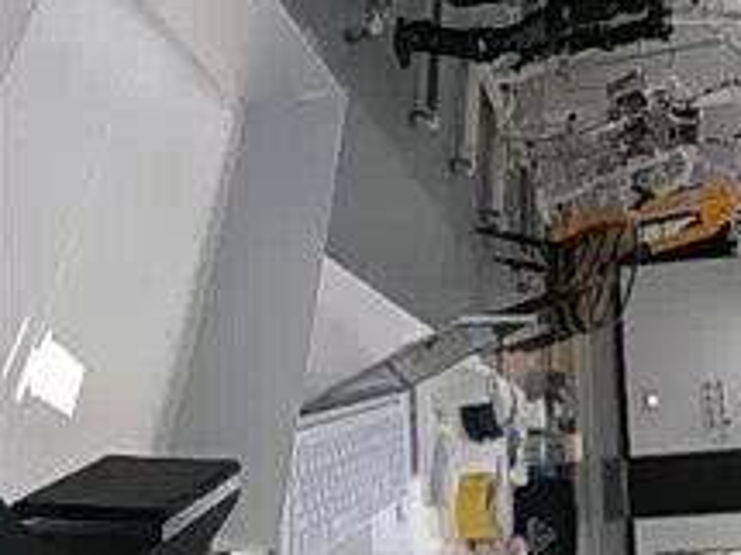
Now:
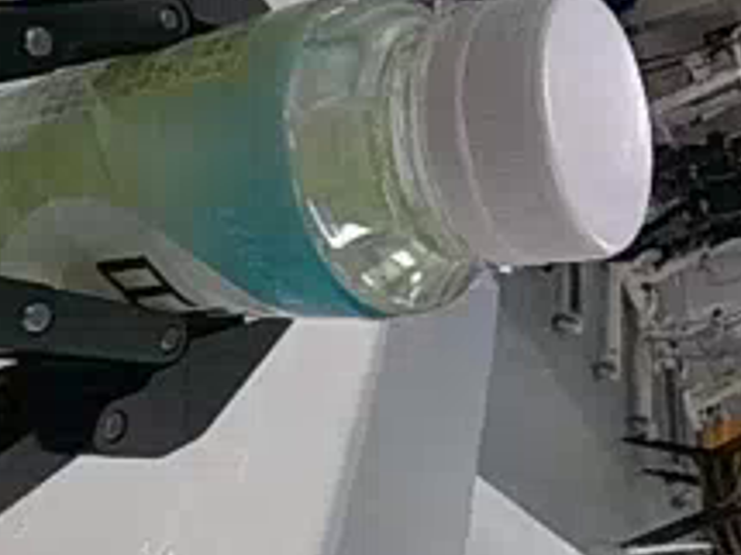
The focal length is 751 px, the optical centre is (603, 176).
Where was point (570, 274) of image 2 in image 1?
[428, 71]
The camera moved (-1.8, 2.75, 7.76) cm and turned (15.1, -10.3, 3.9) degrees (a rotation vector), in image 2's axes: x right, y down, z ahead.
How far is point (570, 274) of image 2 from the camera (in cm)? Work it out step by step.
Match in image 1: (428, 71)
Lens distortion: small
With the camera's turn undone = (428, 71) rotated by (-15.1, 10.3, -3.9) degrees = (567, 278)
Disparity in y = 278 - 274 = 4 px, too small to triangulate
Depth by eye ≈ 332.9 cm
